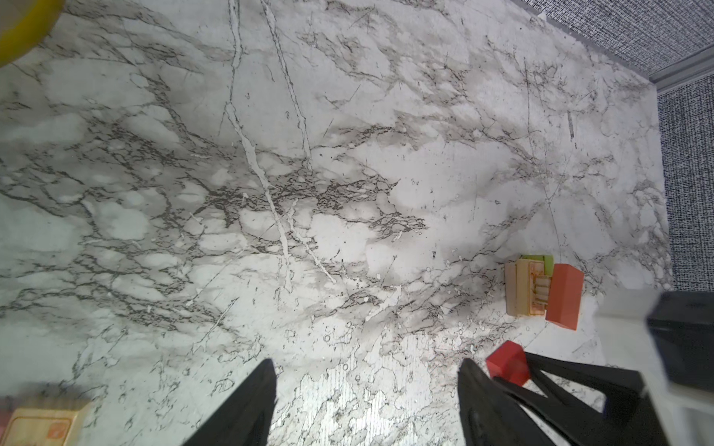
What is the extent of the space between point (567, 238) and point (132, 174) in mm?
498

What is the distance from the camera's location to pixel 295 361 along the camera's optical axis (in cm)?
21.8

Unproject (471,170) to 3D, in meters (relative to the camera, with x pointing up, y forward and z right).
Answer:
(0.060, 0.307, 0.139)

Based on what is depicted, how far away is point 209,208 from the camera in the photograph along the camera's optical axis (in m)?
0.21

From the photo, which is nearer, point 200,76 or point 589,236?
point 200,76

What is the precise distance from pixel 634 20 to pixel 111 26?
0.72 metres

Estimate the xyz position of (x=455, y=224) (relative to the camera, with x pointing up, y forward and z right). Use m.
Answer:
(-0.002, 0.291, 0.115)

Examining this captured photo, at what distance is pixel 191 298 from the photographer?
197mm

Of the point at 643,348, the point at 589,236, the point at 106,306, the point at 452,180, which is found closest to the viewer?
the point at 643,348

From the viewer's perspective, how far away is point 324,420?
221 mm

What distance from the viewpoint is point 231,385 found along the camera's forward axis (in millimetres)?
81

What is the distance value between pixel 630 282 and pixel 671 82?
1.426 feet

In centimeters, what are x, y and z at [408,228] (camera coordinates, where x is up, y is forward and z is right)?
(-0.6, 26.8, 5.5)

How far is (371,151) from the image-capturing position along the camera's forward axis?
0.26m

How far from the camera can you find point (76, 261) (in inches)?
7.00

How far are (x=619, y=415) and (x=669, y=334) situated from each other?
97 millimetres

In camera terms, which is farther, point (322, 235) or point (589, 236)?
point (589, 236)

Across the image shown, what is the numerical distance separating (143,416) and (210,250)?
0.11 meters

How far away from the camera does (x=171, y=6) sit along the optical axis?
213 millimetres

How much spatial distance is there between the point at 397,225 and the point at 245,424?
213mm

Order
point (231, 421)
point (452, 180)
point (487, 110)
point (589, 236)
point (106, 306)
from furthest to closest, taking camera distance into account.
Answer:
point (589, 236)
point (487, 110)
point (452, 180)
point (106, 306)
point (231, 421)

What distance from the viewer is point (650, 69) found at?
513 millimetres

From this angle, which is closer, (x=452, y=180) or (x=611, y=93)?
(x=452, y=180)
